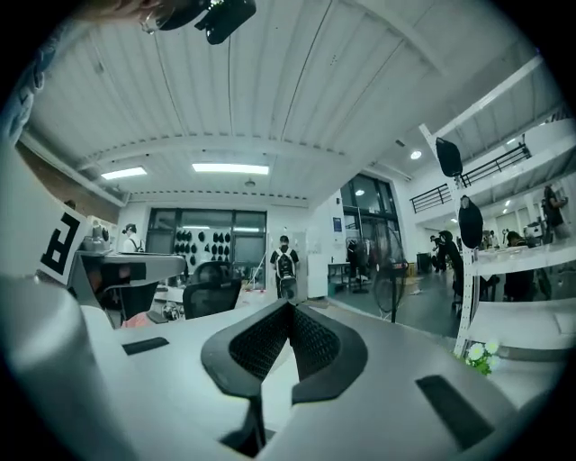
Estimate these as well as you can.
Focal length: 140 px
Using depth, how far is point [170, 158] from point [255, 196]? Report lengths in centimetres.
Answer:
~213.2 centimetres
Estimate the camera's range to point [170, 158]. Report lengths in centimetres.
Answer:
~181.8 centimetres
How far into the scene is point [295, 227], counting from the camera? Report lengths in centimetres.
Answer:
~364.1 centimetres
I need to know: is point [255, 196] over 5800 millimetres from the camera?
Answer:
No
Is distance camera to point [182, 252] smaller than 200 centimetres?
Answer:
No
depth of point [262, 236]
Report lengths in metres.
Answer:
~3.706 metres
